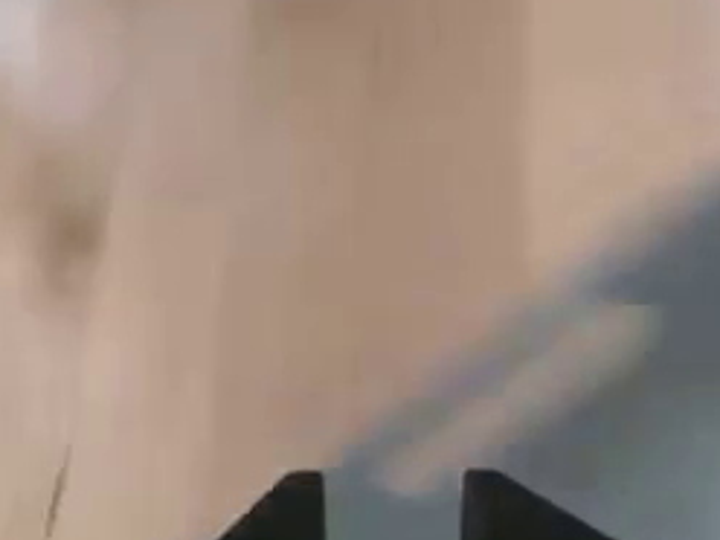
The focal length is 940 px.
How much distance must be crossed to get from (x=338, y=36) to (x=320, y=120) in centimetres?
3.2

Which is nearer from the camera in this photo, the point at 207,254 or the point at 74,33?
the point at 207,254

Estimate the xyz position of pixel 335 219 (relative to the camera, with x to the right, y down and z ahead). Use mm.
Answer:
(-8, -14, 278)

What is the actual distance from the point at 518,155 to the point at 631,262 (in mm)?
47

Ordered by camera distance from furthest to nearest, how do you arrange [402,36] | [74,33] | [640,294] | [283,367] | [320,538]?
[74,33] > [402,36] > [283,367] > [640,294] > [320,538]

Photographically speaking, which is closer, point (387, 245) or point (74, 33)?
point (387, 245)

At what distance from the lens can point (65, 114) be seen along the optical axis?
13.58 inches

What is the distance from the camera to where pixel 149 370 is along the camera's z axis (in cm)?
27.8

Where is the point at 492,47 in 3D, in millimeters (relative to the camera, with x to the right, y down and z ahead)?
(38, -64, 284)

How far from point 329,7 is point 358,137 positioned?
0.183 feet

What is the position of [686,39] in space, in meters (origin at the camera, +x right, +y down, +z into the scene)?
(0.087, -0.061, 0.261)

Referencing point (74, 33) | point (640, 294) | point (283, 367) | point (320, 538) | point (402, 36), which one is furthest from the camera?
point (74, 33)

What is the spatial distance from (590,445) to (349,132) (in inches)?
4.85

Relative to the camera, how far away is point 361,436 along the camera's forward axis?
0.242 meters

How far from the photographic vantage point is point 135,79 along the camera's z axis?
33.9 cm

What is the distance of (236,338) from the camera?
10.68 inches

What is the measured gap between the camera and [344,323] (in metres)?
0.260

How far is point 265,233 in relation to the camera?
28.5 centimetres

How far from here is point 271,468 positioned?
0.247m

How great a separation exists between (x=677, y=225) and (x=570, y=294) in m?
0.031

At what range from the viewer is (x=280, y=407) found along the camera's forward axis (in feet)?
0.837

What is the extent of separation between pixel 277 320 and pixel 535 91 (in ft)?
0.319

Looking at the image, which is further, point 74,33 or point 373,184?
point 74,33
